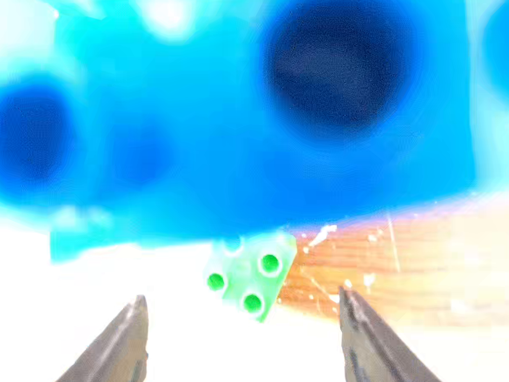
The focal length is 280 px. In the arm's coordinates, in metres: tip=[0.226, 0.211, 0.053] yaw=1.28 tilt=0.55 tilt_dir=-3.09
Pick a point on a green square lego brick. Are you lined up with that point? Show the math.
Green square lego brick: pixel (249, 266)
Where the gripper would land: (246, 291)
Offset right in the image ≈ 0.001 m
Offset up in the image ≈ 0.010 m
Image right, in the arm's axes = (cos(yaw), sin(yaw)) = (cos(1.28), sin(1.28)) = (0.287, 0.958)
Image up, in the arm's axes = (-sin(yaw), cos(yaw)) = (-0.958, 0.287)
Move = offset right · image right + offset up · image up = 0.001 · (0.287, 0.958) + 0.010 · (-0.958, 0.287) = (-0.009, 0.004) m
Target = tip + move = (0.226, 0.211) + (-0.009, 0.004) = (0.217, 0.215) m
Distance to move = √((-0.009)² + 0.004²) = 0.010 m
Lined up (within 0.02 m)? 0.010 < 0.02, so yes
